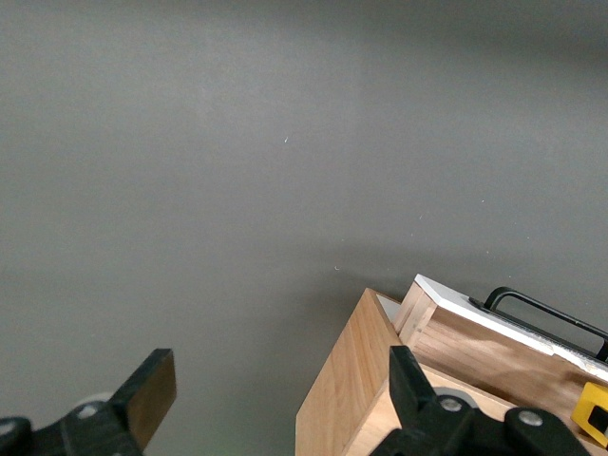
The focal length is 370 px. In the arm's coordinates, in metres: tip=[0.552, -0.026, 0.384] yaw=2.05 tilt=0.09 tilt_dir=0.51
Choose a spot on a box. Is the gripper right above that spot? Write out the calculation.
Box: at (347, 404)
Going straight down, the gripper lands at: (299, 227)
Error right in the image ≈ 0.057 m
Error up in the image ≈ -0.194 m
Image right, in the arm's axes = (cos(yaw), sin(yaw)) = (cos(2.05), sin(2.05)) = (-0.461, 0.887)
Image up, in the arm's axes = (-sin(yaw), cos(yaw)) = (-0.887, -0.461)
Move = error right × image right + error up × image up = 0.057 × (-0.461, 0.887) + (-0.194) × (-0.887, -0.461) = (0.146, 0.140) m
Goal = tip + move = (0.552, -0.026) + (0.146, 0.140) = (0.698, 0.114) m
Length of the move = √(0.146² + 0.140²) = 0.202 m
Lined up (within 0.02 m)? 0.202 ≥ 0.02, so no
